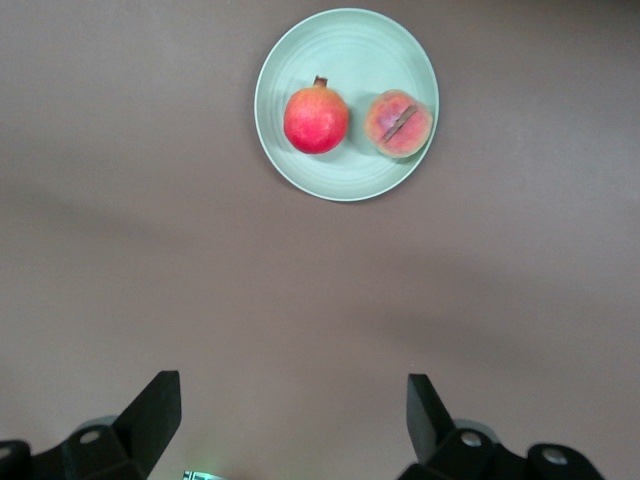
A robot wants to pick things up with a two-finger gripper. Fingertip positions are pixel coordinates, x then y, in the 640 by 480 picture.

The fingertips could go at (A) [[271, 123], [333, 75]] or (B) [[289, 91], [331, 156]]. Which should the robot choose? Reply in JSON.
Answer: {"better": "B", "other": "slips"}

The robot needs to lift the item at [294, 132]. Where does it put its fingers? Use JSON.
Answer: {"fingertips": [[284, 142], [347, 97]]}

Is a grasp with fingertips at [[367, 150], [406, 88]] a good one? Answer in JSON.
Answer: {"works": true}

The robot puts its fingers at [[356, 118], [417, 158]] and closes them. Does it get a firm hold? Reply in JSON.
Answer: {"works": true}

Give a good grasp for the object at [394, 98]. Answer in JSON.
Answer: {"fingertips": [[386, 87], [403, 161]]}

